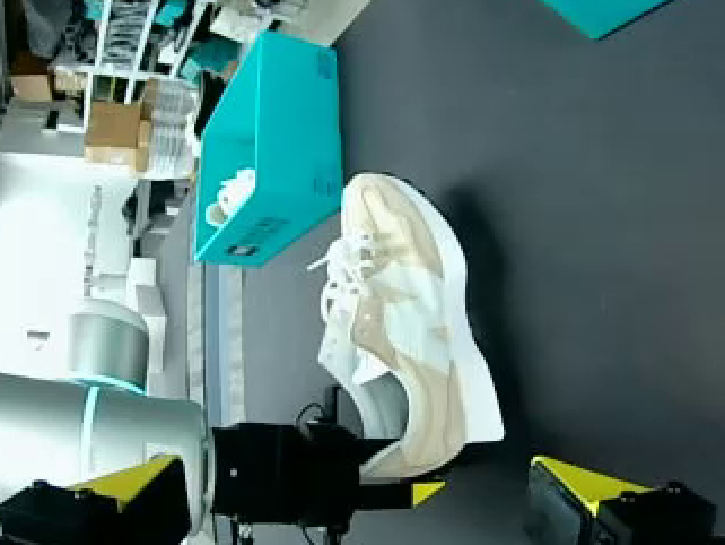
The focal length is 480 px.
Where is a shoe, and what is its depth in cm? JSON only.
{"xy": [396, 265], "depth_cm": 39.8}
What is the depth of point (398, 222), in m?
0.411
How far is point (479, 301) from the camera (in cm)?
44.9
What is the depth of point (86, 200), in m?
4.425
